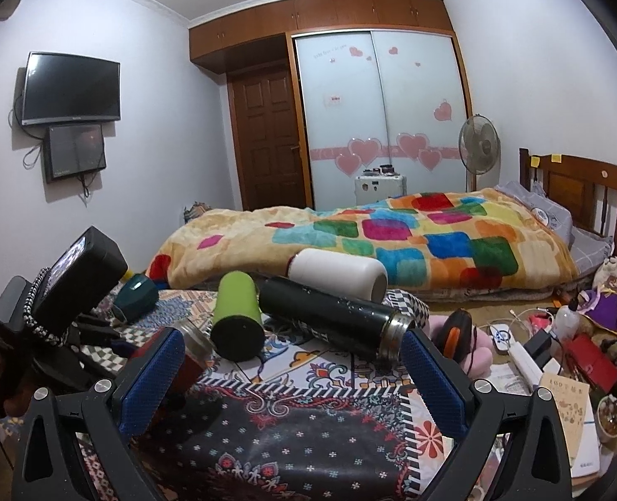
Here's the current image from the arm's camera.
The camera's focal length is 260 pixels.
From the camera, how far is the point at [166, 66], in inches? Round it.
63in
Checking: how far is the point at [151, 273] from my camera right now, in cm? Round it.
80cm
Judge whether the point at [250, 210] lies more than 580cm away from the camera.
No
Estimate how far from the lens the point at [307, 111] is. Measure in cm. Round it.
204cm
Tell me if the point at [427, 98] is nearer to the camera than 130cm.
No
